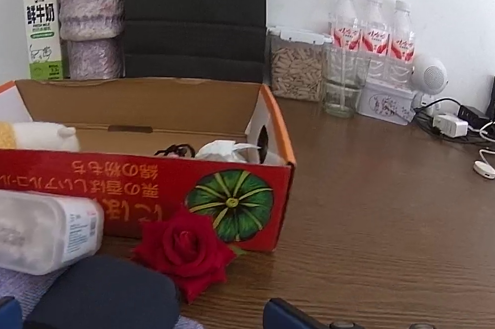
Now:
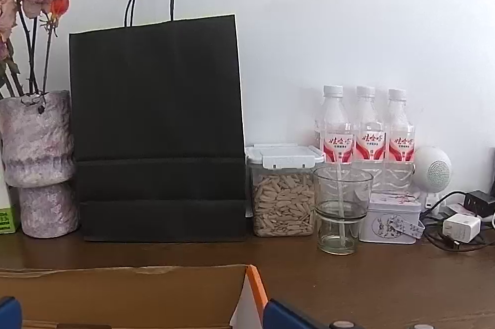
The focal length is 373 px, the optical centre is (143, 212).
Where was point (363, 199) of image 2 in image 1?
[363, 78]
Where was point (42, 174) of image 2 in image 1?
[95, 29]
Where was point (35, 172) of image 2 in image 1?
[89, 27]
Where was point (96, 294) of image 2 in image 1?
[143, 99]
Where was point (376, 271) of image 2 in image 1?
[367, 131]
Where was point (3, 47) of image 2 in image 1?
out of view
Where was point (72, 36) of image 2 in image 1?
out of view
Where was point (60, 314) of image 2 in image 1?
[112, 117]
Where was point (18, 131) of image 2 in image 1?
out of view
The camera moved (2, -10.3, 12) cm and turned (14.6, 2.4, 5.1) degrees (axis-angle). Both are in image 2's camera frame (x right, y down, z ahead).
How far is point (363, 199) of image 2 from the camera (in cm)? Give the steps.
Match in image 1: (363, 78)
Lens distortion: too large to triangulate
Depth: about 45.6 cm
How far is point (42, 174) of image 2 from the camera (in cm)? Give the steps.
Match in image 1: (95, 29)
Lens distortion: too large to triangulate
Depth: about 58.7 cm
